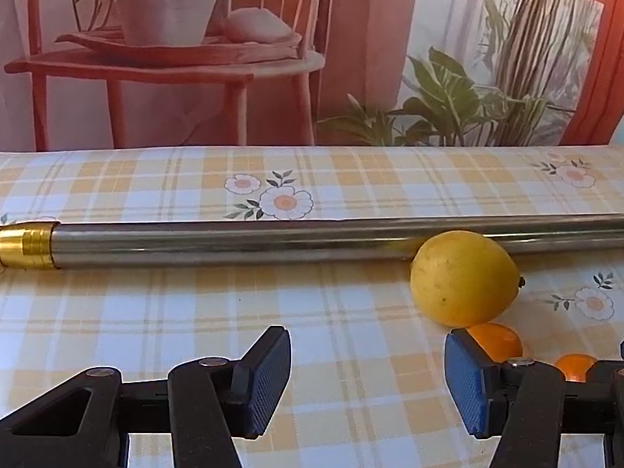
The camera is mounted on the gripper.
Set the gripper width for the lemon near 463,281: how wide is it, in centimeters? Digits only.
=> 6.0
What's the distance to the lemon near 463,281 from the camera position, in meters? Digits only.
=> 0.266
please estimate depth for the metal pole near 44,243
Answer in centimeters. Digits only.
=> 26.7
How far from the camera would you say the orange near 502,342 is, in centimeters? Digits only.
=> 25.2
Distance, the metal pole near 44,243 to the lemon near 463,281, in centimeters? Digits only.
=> 24.5
